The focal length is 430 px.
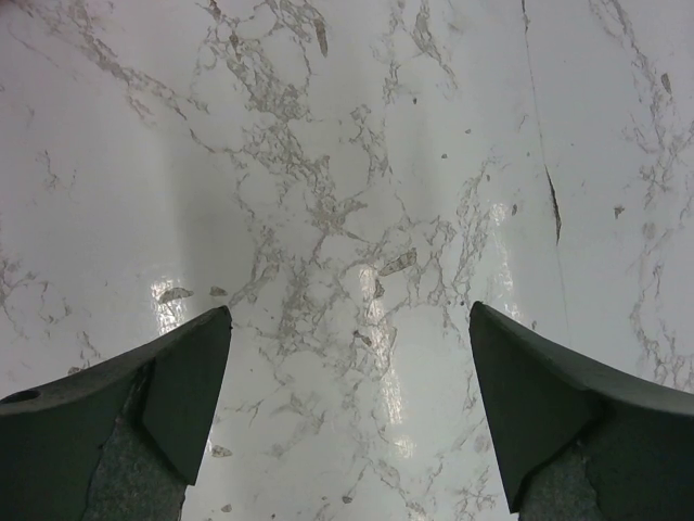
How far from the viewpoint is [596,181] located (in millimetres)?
291

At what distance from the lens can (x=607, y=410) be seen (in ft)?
0.224

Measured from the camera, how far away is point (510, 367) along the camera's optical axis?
0.365 feet

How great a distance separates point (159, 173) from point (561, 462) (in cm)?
21.5

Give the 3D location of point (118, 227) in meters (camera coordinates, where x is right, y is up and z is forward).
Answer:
(-0.120, 0.018, 0.217)

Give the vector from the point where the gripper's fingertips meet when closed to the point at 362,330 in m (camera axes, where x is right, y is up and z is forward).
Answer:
(0.007, -0.022, 0.104)

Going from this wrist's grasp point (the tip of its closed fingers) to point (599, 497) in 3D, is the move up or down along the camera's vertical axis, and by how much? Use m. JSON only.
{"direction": "down", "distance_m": 0.022}

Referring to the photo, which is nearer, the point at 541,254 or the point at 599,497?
the point at 599,497

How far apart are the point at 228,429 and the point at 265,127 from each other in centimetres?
16.9

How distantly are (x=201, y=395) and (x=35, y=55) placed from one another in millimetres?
195

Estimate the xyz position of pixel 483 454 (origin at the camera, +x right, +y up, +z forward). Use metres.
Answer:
(0.086, -0.127, 0.280)

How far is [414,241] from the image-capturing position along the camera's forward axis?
10.19 inches

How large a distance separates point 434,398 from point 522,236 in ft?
0.393

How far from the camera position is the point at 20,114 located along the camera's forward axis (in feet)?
0.665

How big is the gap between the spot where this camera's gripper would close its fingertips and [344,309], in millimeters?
101

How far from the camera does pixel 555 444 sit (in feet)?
0.284

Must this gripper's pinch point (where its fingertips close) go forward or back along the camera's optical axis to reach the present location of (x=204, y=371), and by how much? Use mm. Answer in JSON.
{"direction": "back", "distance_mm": 27}

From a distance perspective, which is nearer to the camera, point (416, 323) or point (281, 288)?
point (281, 288)

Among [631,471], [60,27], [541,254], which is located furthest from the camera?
[541,254]

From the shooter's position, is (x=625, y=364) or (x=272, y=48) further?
(x=625, y=364)

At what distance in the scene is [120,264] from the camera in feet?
0.715

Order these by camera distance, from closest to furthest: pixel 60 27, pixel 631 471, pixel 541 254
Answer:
1. pixel 631 471
2. pixel 60 27
3. pixel 541 254

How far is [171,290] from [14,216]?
0.265 ft

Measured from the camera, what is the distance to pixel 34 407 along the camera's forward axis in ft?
0.208

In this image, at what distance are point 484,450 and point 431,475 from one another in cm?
4.0

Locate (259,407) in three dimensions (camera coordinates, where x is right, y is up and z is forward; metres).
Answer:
(-0.053, -0.082, 0.241)

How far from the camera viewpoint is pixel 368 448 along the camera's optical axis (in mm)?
259
